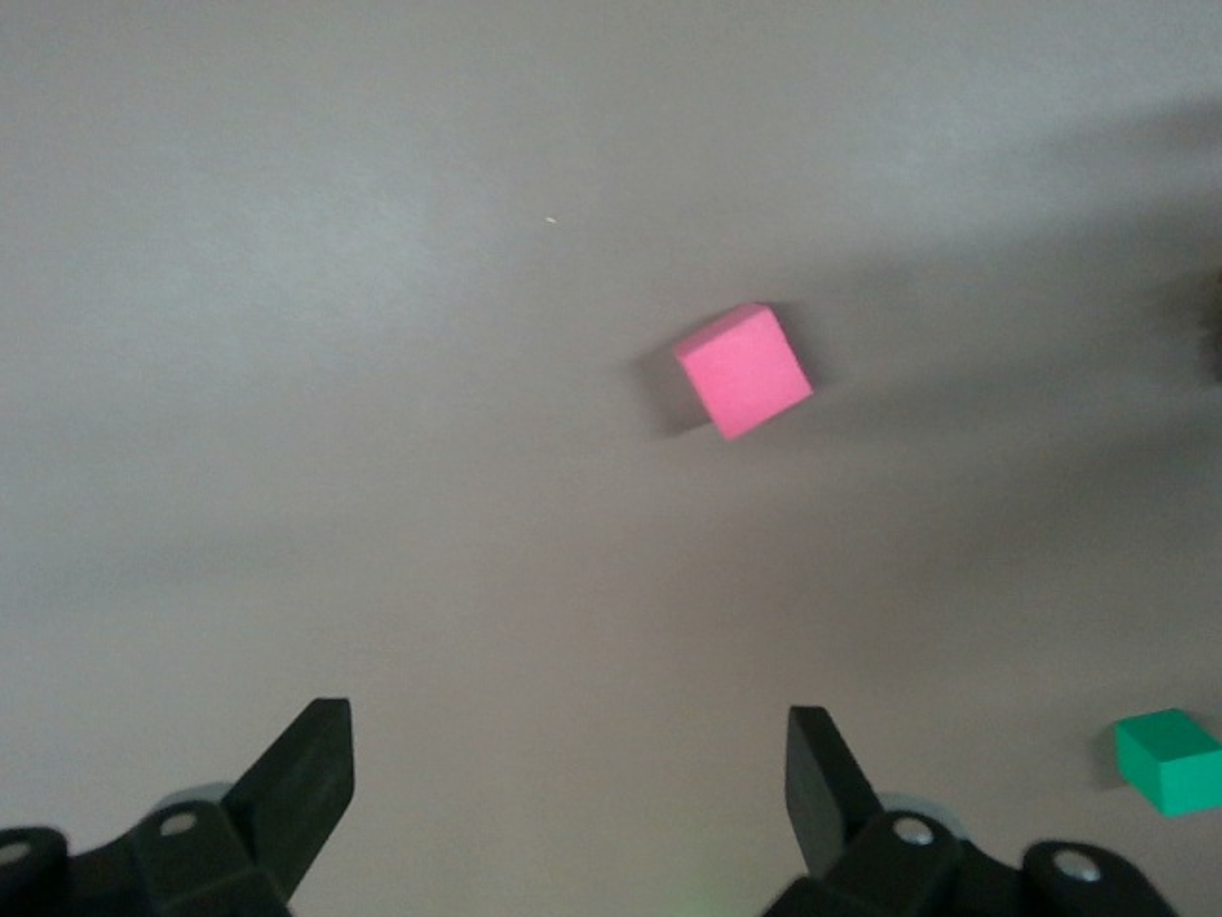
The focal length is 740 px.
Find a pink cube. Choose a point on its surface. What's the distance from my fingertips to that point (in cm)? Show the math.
Where the fingertips would meet: at (570, 746), depth: about 16.4 cm
Pink cube: at (739, 363), depth: about 44.3 cm
Forward = object depth - fingertip depth = 44.3 - 16.4 = 27.9 cm
Right of the fingertips: about 8.4 cm
Down from the fingertips: about -12.4 cm
Total distance = sqrt(forward^2 + right^2 + down^2) = sqrt(27.9^2 + 8.4^2 + (-12.4)^2) = 31.7 cm
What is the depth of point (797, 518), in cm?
53.3
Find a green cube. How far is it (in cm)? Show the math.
Pixel: (1169, 755)
Edges: (1168, 709), (1168, 814)
Size in pixels = 814 - 709 = 105 px
Physical size: about 7.7 cm
Depth = focal length * physical size / size in pixels = 740 * 7.7 / 105 = 54.3 cm
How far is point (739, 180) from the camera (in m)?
0.472
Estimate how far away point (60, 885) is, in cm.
9.7
